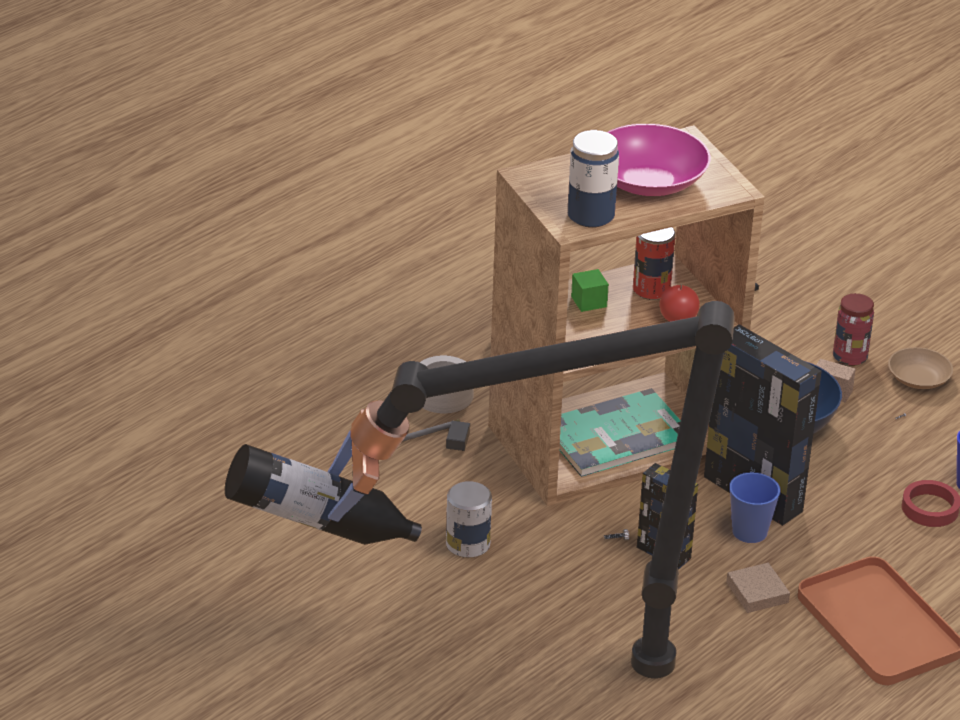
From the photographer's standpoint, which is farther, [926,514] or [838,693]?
[926,514]

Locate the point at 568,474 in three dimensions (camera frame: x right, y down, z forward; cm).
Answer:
(15.2, 19.7, 439.8)

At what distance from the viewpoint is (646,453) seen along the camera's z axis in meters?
4.437

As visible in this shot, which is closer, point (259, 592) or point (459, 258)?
point (259, 592)

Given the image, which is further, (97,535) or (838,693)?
(97,535)

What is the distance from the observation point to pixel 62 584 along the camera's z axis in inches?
163.95

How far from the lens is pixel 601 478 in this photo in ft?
14.407

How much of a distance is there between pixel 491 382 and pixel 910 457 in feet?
3.491

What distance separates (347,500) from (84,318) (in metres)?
1.096

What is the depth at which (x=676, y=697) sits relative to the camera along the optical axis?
3.988 m

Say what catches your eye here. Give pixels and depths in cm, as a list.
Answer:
- box (763, 419): 425.0 cm
- jar (853, 329): 464.6 cm

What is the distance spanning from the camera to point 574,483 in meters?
4.378

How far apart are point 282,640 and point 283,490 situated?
32.4cm

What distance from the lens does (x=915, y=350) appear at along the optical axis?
4704 mm

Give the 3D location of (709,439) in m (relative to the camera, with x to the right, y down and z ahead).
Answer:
(0.393, 0.136, 4.374)

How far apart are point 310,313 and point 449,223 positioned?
0.408 metres

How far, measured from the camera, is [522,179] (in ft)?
13.746

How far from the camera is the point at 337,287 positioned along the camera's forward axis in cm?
486.3
